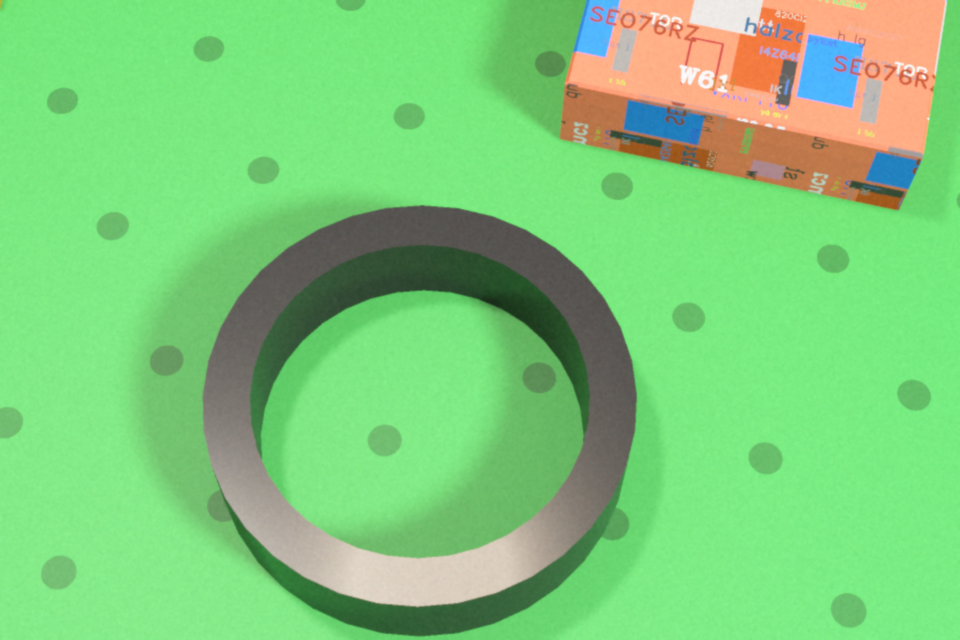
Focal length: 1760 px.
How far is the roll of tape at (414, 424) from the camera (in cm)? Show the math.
Actual span ≈ 9.9 cm
Endpoints: (366, 628), (465, 210)
Apparent span = √((465 - 366)² + (628 - 210)²) = 430 px
Distance from the camera = focal length × actual span / apparent span = 1760 × 9.9 / 430 = 40.5 cm
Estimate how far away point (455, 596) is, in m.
0.374
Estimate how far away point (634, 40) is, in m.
0.431
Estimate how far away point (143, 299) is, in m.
0.430
